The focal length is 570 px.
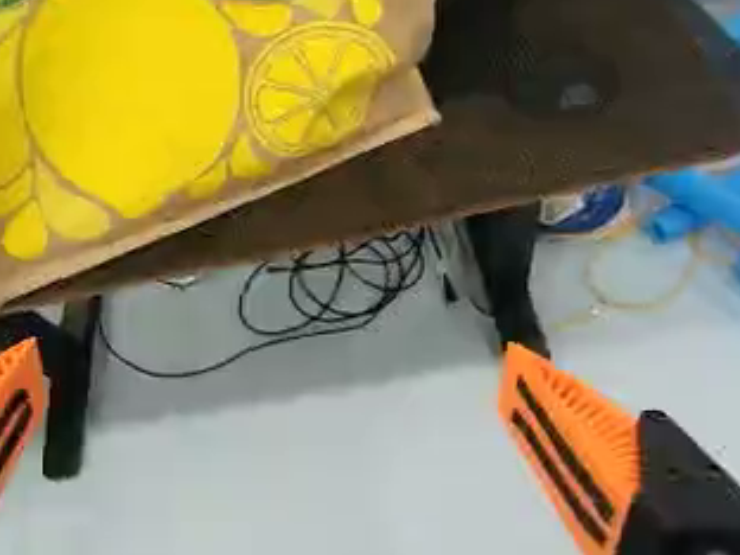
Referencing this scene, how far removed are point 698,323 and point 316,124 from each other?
2.884ft

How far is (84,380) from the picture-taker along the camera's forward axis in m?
1.10

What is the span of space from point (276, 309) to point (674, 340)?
0.70 m

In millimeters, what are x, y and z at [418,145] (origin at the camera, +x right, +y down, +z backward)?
(40, -113, -494)

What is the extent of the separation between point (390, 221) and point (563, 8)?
0.970 ft

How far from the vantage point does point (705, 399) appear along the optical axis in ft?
3.32

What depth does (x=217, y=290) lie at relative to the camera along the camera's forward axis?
46.76 inches

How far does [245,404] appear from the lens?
3.492 feet

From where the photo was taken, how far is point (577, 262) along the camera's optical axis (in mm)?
1137

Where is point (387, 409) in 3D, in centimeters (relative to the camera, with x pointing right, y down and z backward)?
(2.7, 23.1, -103.9)

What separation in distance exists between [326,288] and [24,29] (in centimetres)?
84.1

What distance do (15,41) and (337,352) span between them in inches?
32.43

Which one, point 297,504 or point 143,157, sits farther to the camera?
point 297,504

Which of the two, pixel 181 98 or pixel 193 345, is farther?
pixel 193 345

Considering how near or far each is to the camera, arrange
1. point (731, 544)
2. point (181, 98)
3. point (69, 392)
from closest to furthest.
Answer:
1. point (731, 544)
2. point (181, 98)
3. point (69, 392)

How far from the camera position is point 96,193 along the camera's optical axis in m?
0.43

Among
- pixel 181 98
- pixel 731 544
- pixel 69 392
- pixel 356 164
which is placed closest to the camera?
pixel 731 544

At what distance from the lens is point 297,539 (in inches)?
37.50

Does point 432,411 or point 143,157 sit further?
point 432,411

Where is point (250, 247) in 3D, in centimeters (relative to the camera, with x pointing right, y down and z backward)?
(-10.1, -2.5, -46.8)

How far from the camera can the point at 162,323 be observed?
1.16 m

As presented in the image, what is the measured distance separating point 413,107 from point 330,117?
86 millimetres

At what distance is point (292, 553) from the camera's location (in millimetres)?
943
